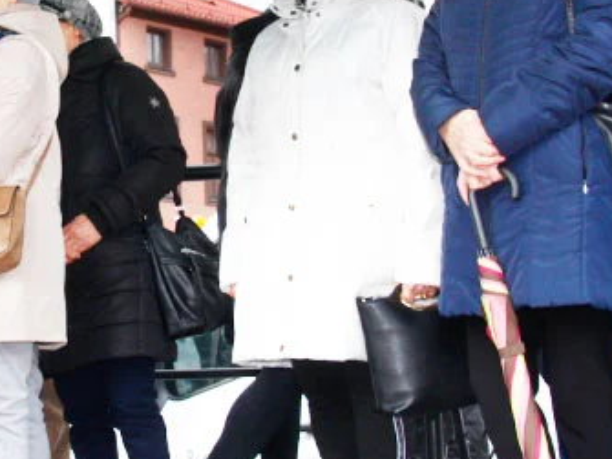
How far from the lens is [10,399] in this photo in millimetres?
3411

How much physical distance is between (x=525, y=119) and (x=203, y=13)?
27429mm

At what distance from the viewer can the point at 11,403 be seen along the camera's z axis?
341cm

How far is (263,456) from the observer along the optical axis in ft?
14.9

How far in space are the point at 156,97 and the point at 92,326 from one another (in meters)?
0.68

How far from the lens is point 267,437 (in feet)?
14.0

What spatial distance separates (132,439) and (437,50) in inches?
53.2

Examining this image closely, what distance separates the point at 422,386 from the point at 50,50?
1238mm

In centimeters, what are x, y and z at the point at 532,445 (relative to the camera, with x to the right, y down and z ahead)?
(45, 44, 305)

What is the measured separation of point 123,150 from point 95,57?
291 millimetres

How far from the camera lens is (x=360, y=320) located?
3388 millimetres

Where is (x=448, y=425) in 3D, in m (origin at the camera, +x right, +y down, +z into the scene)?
(0.41, 0.58, 4.41)

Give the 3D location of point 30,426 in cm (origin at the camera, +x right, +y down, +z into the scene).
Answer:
(-67, 48, 346)

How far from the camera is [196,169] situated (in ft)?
16.1

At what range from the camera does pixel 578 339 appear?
3.05m

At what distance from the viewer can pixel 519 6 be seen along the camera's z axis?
10.3 ft

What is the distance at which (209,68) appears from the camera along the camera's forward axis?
30.7 metres

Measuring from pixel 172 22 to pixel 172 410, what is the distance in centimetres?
2372
